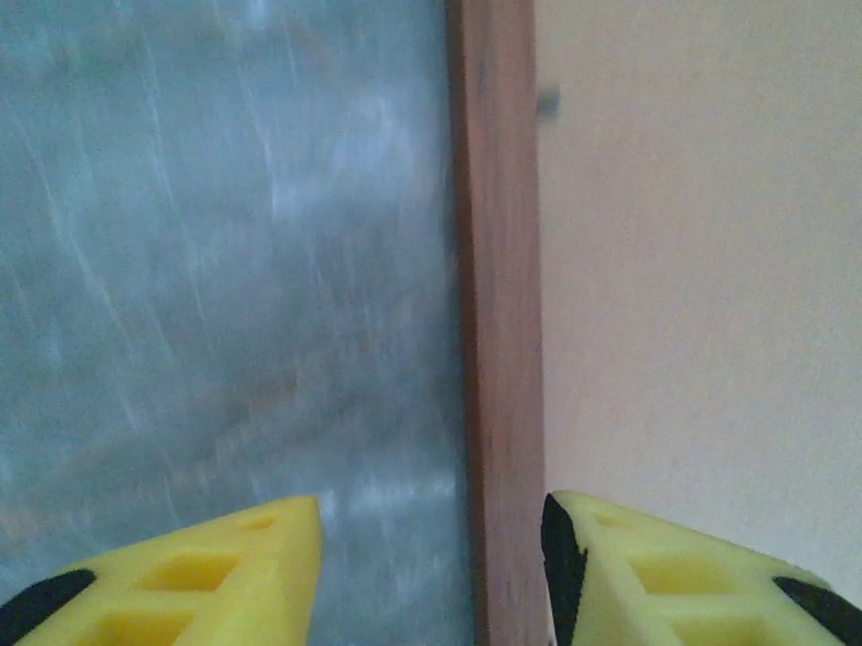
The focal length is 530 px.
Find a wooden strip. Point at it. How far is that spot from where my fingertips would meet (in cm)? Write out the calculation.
Where the fingertips would meet: pixel (431, 520), depth ≈ 9.4 cm
Wooden strip: pixel (492, 61), depth ≈ 11.5 cm
Ahead = object depth - fingertip depth = 11.5 - 9.4 = 2.1 cm
Right of the fingertips ≈ 1.4 cm
Down from the fingertips ≈ -9.2 cm
Distance = √(ahead² + right² + down²) = √(2.1² + 1.4² + (-9.2)²) = 9.5 cm
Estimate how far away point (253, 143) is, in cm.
11.5
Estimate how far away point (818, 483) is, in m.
0.149
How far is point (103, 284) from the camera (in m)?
0.114
